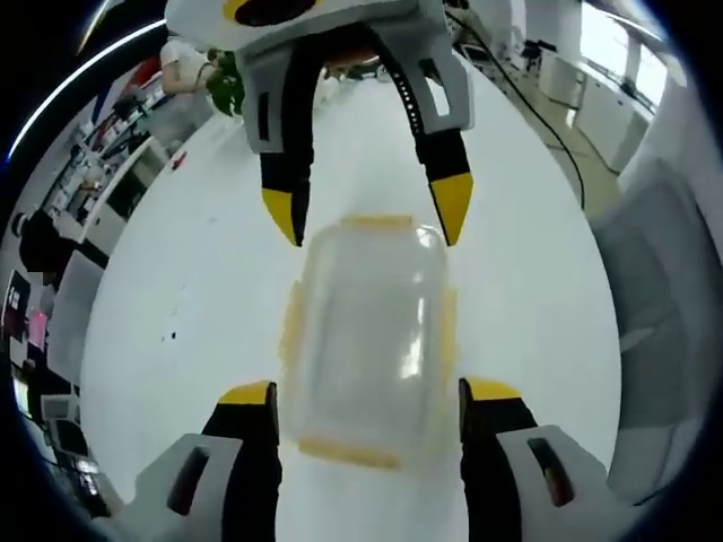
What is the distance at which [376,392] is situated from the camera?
19.5cm

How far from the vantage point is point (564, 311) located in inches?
7.52

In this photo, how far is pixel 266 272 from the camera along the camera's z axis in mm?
275

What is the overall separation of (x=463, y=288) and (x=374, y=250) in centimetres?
10.4

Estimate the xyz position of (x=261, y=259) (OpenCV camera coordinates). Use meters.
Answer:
(-0.136, -0.016, 0.287)

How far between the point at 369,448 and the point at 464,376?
0.351 ft

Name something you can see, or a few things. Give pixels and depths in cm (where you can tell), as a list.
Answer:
- white table (542, 282): 21.1 cm
- clear container (367, 339)

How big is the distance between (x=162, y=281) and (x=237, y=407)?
1.298ft

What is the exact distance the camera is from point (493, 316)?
0.21 metres

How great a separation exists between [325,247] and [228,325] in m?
0.15

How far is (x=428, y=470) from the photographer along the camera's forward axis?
0.15 m

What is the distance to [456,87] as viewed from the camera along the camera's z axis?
0.253 ft

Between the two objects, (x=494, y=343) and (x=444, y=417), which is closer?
(x=444, y=417)

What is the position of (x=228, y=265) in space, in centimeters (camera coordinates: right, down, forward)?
(-19.2, -0.8, 29.3)

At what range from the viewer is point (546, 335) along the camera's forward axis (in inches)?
7.30

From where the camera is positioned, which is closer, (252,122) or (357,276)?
(252,122)

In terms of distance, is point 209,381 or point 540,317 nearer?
point 540,317

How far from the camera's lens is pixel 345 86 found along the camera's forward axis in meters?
0.56
